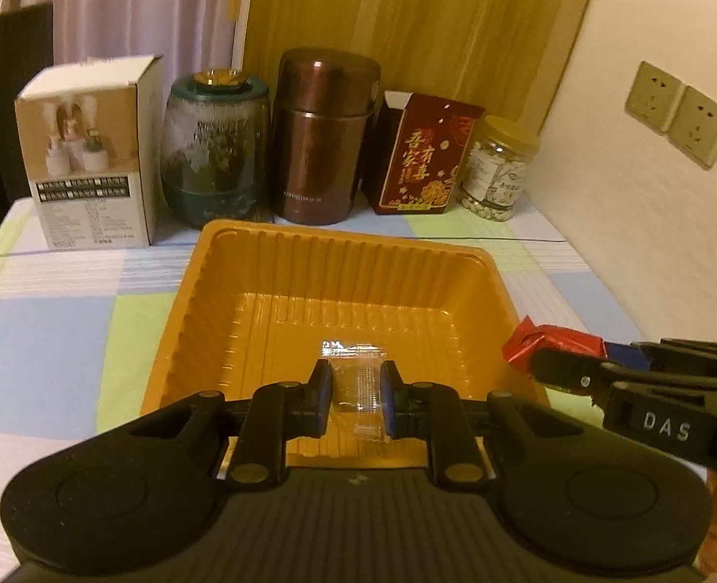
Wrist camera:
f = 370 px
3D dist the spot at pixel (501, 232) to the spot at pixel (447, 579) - 536 millimeters.
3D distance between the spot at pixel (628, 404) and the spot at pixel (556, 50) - 591 millimeters.
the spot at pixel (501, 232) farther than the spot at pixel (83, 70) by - 288 millimeters.
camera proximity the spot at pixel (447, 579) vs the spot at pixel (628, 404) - The spot at pixel (447, 579).
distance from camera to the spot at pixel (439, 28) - 386 millimeters.
